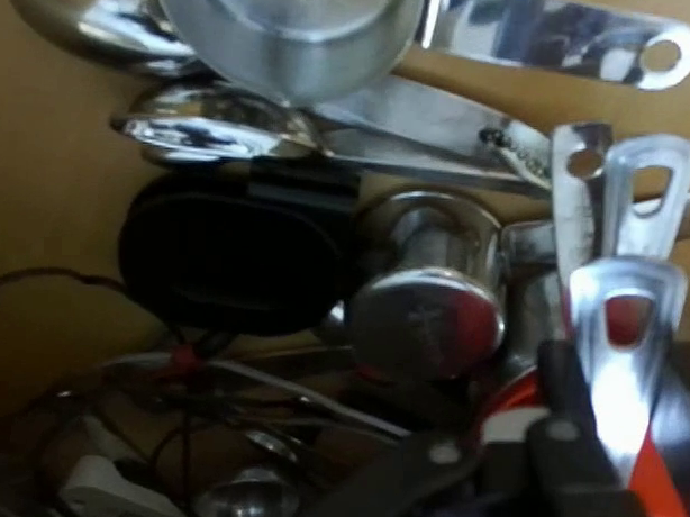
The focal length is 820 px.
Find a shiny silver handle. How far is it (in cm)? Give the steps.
Location: (495, 23)
Edges: (552, 70), (568, 0)
Span in pixels = sqrt((568 - 552)**2 + (70 - 0)**2) = 72 px
Real span ~ 1.6 cm
Depth = focal length * real span / span in pixels = 820 * 1.6 / 72 = 18.2 cm
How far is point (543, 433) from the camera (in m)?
0.127
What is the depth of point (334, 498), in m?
0.109
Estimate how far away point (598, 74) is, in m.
0.187
